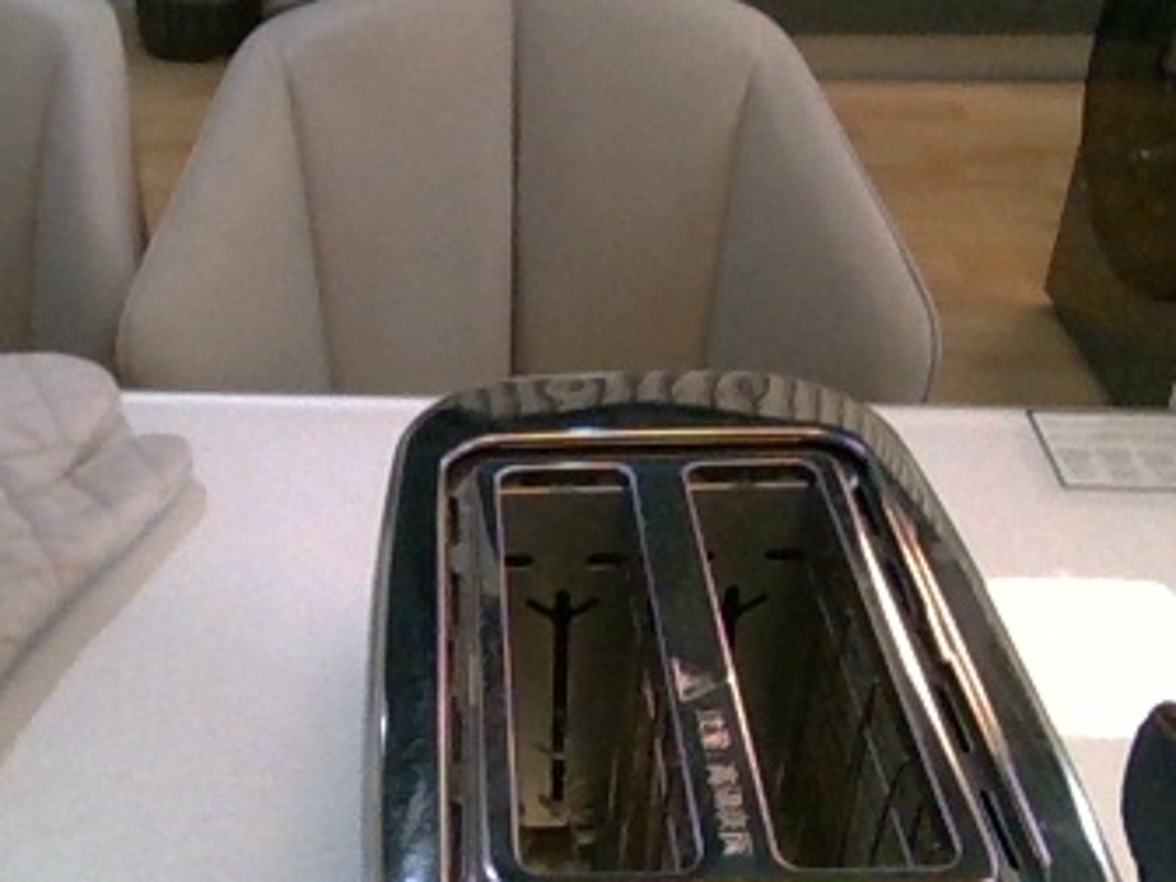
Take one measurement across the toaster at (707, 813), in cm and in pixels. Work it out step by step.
True span: about 15.1 cm
Endpoints: (369, 813), (1086, 813)
Span in the image = 1086 - 369 = 717 px
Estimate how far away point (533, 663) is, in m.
0.438
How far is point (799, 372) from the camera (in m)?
0.878
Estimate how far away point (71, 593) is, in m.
0.629
